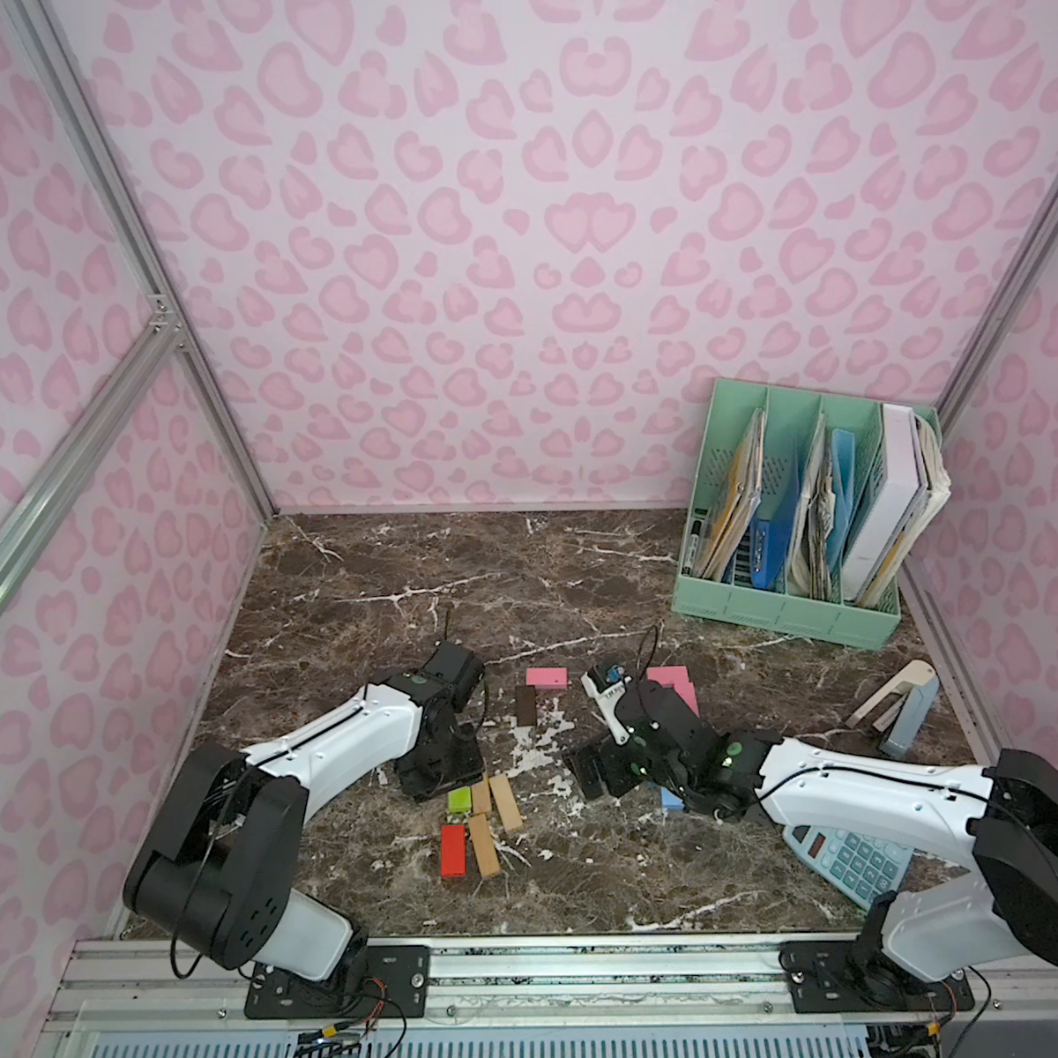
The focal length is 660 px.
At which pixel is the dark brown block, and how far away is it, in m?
(526, 696), 0.974 m
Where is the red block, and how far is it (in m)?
(453, 839), 0.857 m
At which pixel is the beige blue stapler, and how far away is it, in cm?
(915, 683), 95.6 cm
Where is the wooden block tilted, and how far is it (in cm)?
(508, 808), 87.2 cm
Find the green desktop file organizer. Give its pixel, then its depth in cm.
(800, 509), 93.3 cm
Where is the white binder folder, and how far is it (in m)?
(898, 491), 0.898 m
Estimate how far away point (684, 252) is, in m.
0.926
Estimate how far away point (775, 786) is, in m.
0.571
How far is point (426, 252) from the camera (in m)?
0.923
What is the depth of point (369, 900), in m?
0.811
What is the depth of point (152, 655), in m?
0.946
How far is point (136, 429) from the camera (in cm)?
91.5
